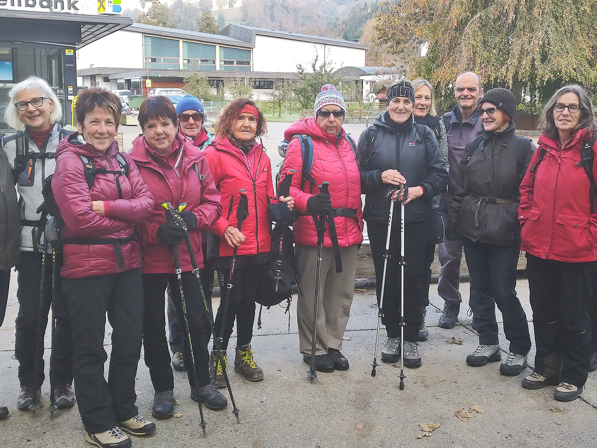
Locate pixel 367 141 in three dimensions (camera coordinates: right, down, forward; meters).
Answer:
(0.53, -0.63, 4.50)

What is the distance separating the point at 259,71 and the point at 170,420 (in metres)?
70.3

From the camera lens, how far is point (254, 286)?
4199 mm

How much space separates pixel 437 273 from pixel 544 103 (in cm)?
2446

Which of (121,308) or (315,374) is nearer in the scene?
(121,308)

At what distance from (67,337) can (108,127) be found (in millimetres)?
1320

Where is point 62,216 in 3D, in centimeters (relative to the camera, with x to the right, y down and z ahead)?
(-129, -4, 323)

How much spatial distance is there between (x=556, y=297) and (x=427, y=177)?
1260mm

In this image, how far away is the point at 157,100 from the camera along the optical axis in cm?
360

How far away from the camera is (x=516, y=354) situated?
442 cm

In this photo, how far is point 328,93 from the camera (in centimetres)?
437

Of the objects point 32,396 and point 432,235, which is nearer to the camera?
point 32,396

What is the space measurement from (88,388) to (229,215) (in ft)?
4.70

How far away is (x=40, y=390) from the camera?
3.76 m

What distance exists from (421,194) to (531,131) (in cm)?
2694

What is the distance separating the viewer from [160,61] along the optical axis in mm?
67875

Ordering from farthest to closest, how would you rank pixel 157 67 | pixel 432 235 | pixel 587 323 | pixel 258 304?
pixel 157 67 > pixel 258 304 > pixel 432 235 > pixel 587 323

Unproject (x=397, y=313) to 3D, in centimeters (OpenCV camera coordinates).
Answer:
(78, 70, 464)

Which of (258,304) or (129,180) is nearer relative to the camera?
(129,180)

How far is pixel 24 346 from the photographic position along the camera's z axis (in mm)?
3734

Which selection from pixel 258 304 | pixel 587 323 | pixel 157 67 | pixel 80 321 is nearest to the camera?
pixel 80 321

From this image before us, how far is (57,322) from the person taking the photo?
3.57 meters

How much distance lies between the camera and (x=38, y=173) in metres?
3.61
